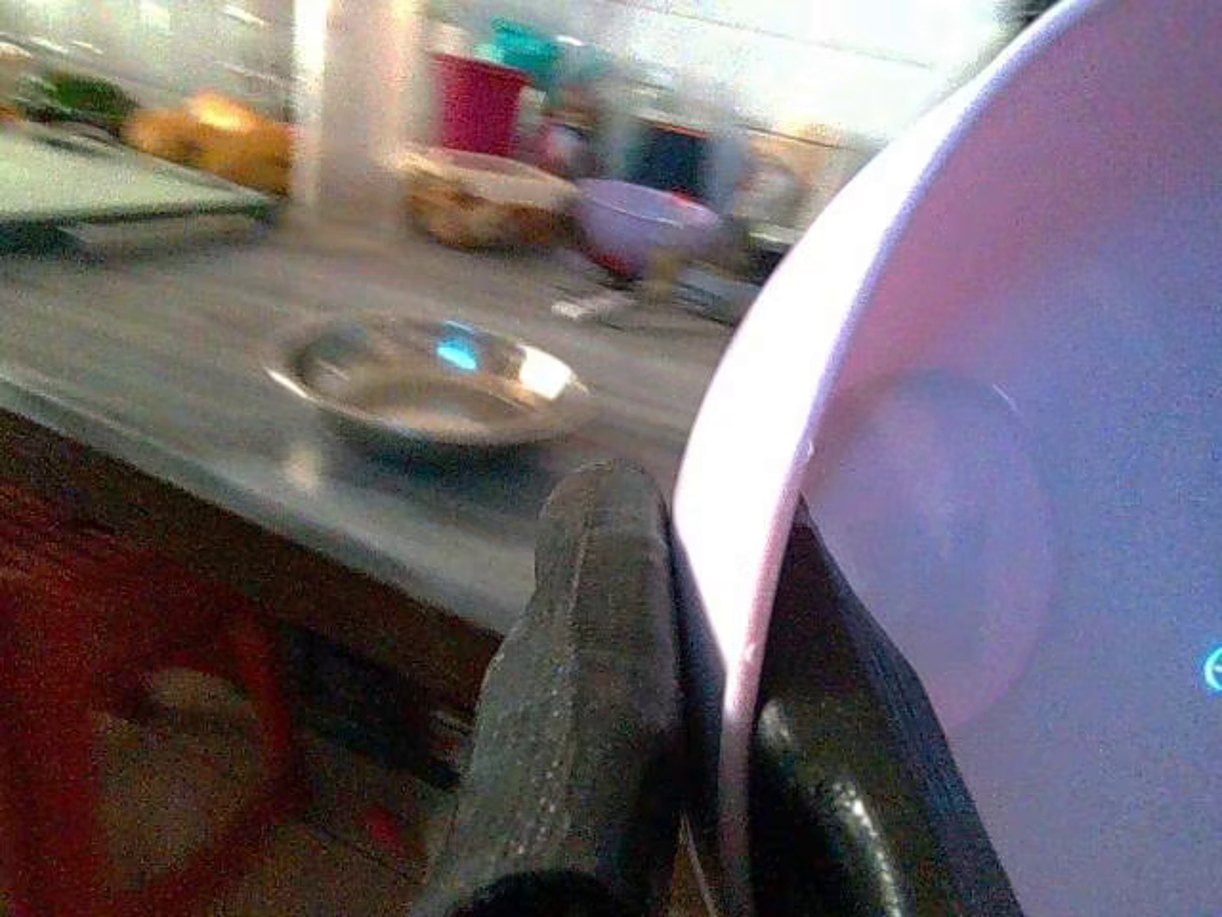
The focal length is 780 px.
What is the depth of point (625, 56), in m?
0.822
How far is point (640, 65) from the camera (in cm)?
82.0
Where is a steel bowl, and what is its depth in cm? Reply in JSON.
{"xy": [396, 383], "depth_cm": 35.9}
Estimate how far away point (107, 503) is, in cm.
32.0
